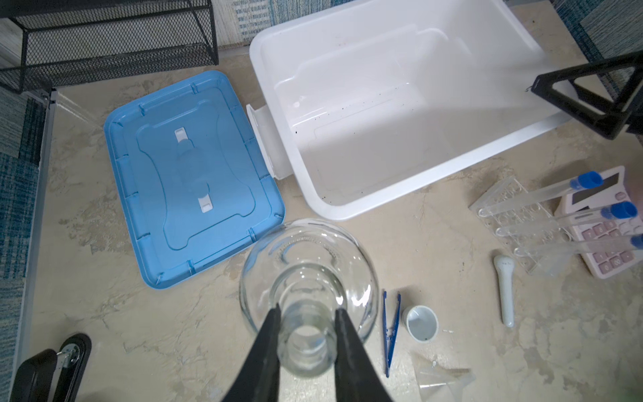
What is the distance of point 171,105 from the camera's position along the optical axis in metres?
0.441

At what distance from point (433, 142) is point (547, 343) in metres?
0.338

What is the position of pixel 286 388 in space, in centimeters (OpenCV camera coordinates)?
(-3.1, 26.1, 32.3)

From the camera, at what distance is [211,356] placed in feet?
1.098

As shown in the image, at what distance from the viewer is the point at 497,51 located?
0.292 meters

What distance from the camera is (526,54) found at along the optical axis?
0.888 ft

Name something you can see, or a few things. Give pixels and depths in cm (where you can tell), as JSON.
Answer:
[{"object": "clear glass flask", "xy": [310, 265]}, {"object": "blue lid", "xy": [194, 181], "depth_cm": 40.0}, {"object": "clear rack", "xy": [511, 208]}]

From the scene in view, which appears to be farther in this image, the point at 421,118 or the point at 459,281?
the point at 421,118

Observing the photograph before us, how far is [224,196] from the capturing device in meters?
0.392

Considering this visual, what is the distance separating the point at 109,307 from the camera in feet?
1.154

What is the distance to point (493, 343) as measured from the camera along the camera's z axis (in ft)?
1.113

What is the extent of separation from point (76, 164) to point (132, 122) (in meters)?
0.121

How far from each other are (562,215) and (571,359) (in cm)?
20.1

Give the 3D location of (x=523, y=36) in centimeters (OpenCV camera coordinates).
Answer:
(26.0, -17.7, 27.1)

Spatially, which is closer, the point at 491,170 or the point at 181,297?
the point at 181,297

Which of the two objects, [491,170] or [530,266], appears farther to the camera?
[491,170]

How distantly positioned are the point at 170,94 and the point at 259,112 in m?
0.287

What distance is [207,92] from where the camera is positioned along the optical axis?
0.448m
